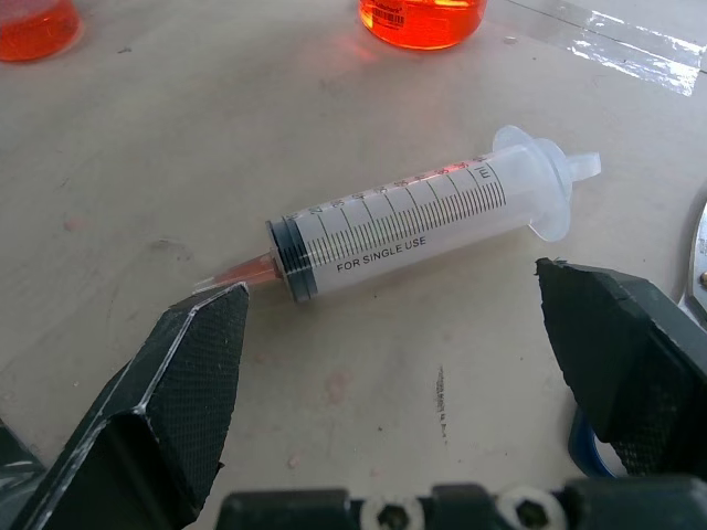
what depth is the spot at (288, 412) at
Maybe 5.8 inches.

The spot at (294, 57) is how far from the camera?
I'd say 9.4 inches.

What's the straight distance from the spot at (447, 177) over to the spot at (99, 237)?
Estimated: 5.7 inches.

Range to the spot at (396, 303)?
6.5 inches from the camera.

